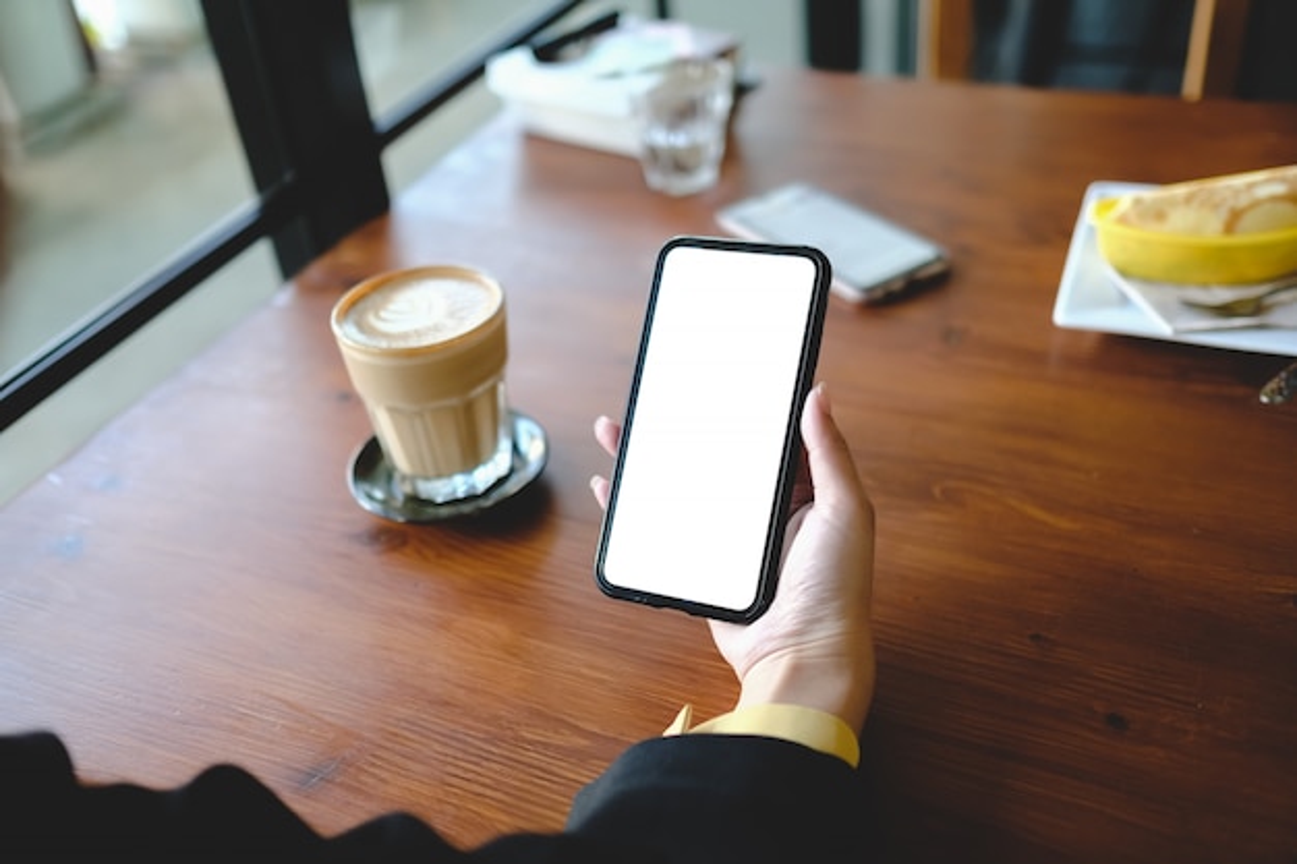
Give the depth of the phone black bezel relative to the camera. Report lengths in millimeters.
695
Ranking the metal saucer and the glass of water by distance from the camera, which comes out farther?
glass of water
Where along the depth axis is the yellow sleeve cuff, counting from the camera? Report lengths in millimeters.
640
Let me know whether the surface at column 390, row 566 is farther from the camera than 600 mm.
yes
